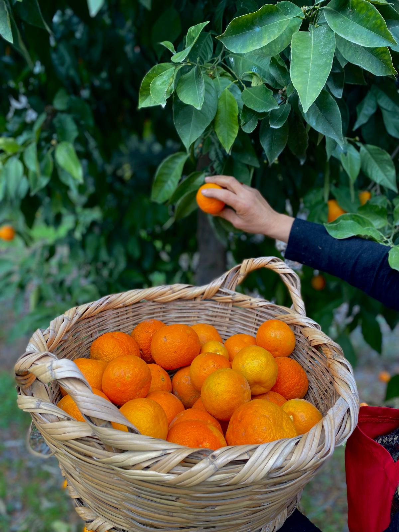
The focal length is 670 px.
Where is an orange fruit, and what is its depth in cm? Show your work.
Position in the image: (259, 424)
Edges: (227, 429), (291, 420)
Size in pixels = √((291 − 227)² + (429 − 420)²) = 65 px
Physical size ≈ 8.0 cm
Depth = focal length × physical size / size in pixels = 670 × 8.0 / 65 = 82.5 cm
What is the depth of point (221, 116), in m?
0.990
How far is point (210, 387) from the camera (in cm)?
88.5
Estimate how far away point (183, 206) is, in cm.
122.6
